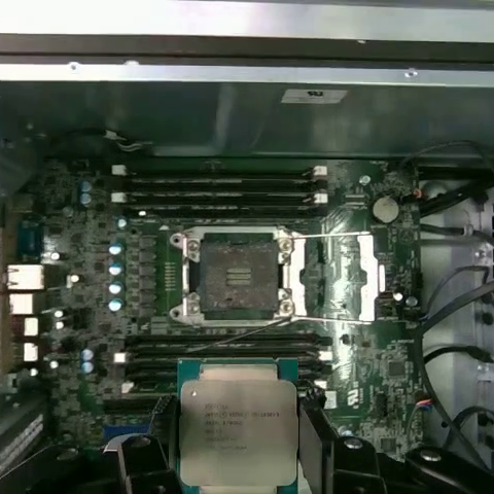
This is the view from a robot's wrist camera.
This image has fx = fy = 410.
Q: If this were one lens of a stereo pair, which would show the larger disparity between left and right images: the cpu or the socket?
A: the cpu
Q: Printing this photo line by line beginning at the top, would the cpu start printing earlier than the socket?
A: no
